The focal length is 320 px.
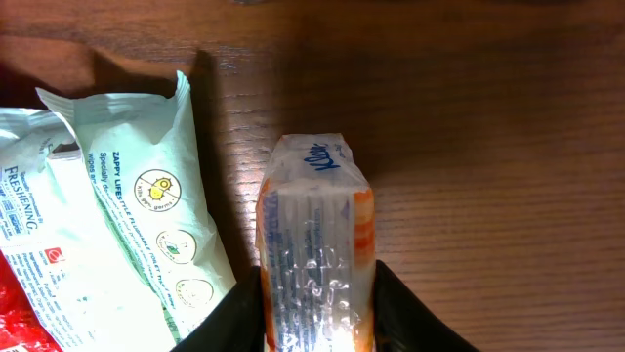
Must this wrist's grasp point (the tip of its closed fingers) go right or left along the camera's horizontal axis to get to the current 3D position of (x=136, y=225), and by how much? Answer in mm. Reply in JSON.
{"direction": "left", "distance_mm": 53}

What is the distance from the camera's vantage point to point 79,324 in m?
0.109

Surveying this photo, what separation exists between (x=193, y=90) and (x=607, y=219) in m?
0.167

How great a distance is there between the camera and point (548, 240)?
0.424 feet

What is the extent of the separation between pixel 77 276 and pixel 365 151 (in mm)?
107

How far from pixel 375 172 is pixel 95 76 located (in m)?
0.105

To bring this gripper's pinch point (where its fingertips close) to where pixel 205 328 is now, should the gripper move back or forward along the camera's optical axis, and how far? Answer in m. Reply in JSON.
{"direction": "back", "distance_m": 0.033}

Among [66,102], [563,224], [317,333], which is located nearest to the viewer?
[317,333]

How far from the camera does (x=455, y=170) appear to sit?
0.392ft

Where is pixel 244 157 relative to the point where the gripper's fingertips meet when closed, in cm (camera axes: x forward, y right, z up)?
(2.3, -2.4, 4.1)

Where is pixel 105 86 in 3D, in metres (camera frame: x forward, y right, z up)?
(0.110, -0.071, 0.031)

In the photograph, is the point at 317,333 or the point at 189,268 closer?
the point at 317,333

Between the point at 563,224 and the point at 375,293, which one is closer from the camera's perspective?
the point at 375,293

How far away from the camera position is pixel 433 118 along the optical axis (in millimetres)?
113

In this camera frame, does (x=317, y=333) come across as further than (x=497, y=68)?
No

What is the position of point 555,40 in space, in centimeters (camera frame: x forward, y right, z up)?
(10.4, 8.1, 4.4)

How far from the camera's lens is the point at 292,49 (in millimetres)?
106

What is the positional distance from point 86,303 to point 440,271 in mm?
135

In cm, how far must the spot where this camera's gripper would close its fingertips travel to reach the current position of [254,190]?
4.5

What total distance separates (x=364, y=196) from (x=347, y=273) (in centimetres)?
1.9

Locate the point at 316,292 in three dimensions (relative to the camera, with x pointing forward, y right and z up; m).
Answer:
(0.073, 0.002, -0.027)

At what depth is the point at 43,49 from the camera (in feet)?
0.347

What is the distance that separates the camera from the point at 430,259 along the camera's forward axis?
0.436 feet

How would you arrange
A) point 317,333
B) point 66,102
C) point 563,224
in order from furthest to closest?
point 563,224 > point 66,102 > point 317,333

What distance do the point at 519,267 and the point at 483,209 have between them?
0.034m

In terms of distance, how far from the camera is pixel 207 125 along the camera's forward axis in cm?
11.4

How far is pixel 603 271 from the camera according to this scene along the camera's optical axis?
0.134 m
